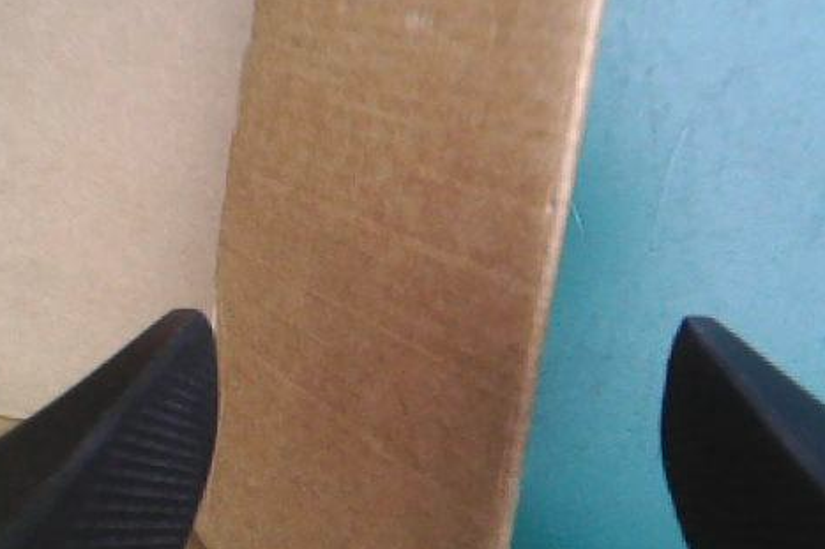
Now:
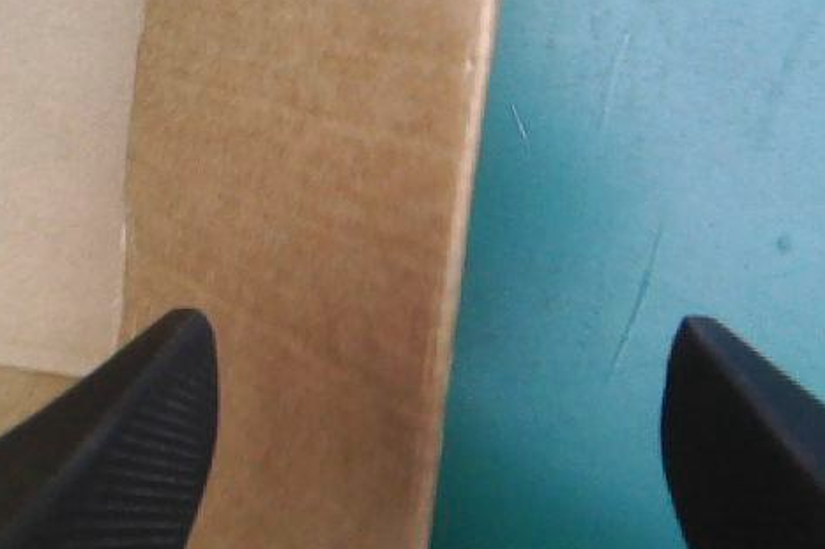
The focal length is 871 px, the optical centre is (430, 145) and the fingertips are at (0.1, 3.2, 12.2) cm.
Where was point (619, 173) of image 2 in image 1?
[672, 265]
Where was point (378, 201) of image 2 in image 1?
[458, 323]
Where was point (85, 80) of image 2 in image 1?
[175, 165]
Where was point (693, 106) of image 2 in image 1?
[748, 202]
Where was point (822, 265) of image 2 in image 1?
out of view
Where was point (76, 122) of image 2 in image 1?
[164, 204]
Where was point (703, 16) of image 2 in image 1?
[762, 114]
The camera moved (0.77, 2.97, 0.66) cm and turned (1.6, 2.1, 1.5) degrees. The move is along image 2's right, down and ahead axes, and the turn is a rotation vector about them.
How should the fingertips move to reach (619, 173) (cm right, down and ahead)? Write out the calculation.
Match in image 1: (672, 265)
Lens distortion: small
Without the rotation = (672, 265) rotated by (-1.6, -2.1, -1.5) degrees = (642, 283)
Shift in y = 283 − 173 = 110 px
Pixels from centre = 283 − 145 = 138 px
Depth = (focal length × move down − pixels from centre × move ahead) / shift = (871 × 2.97 − 138 × 0.66) / 110 = (2586.87 − 91.08) / 110 = 2495.79 / 110 = 22.7 cm
Right of the camera = (x − centre x) × depth / focal length = (619 − 430) × 22.7 / 871 = 4.9 cm
Down from the camera = (y − centre y) × depth / focal length = (173 − 145) × 22.7 / 871 = 0.7 cm
From the fingertips = (right, down, depth) − fingertips = (4.9, 0.7, 22.7) − (0.1, 3.2, 12.2) = (4.8, -2.5, 10.5) cm
Between the fingers? no
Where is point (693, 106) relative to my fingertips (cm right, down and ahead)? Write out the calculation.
Match in image 1: (748, 202)
Lens distortion: small
Without the rotation = (748, 202) rotated by (-1.6, -2.1, -1.5) degrees = (715, 218)
Shift in y = 218 − 106 = 112 px
Pixels from centre = 218 − 145 = 73 px
Depth = (focal length × move down − pixels from centre × move ahead) / shift = (871 × 2.97 − 73 × 0.66) / 112 = (2586.87 − 48.18) / 112 = 2538.69 / 112 = 22.7 cm
Right of the camera = (x − centre x) × depth / focal length = (693 − 430) × 22.7 / 871 = 6.9 cm
Down from the camera = (y − centre y) × depth / focal length = (106 − 145) × 22.7 / 871 = -1.0 cm
From the fingertips = (right, down, depth) − fingertips = (6.9, -1.0, 22.7) − (0.1, 3.2, 12.2) = (6.8, -4.2, 10.5) cm
Between the fingers? no
